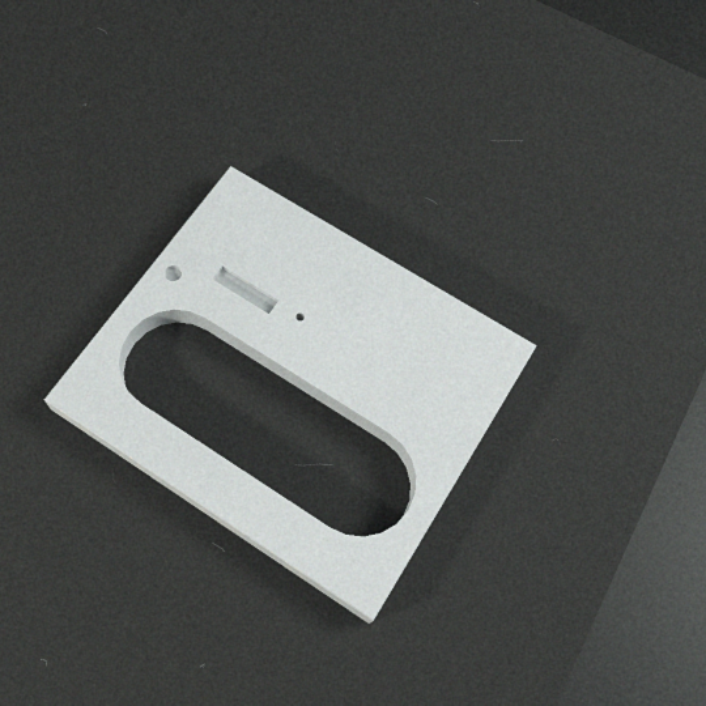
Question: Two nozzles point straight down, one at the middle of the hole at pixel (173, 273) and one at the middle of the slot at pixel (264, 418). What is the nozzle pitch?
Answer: 8.2 cm

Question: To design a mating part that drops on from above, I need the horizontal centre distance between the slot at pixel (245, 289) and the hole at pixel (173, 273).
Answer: 3.5 cm

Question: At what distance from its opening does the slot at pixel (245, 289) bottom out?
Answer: 0.3 cm

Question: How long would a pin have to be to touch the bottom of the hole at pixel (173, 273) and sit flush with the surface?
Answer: 0.3 cm

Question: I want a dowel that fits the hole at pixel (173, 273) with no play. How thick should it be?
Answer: 0.8 cm

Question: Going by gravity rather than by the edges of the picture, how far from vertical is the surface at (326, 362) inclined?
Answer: 90°

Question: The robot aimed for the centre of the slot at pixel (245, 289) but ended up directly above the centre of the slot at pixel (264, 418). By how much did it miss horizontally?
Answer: 6.2 cm

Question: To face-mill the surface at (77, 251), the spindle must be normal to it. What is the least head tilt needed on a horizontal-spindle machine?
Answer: 90°

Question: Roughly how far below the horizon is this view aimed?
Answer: 68°

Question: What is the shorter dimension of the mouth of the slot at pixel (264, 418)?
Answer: 4.9 cm

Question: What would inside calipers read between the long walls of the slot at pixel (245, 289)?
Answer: 0.8 cm

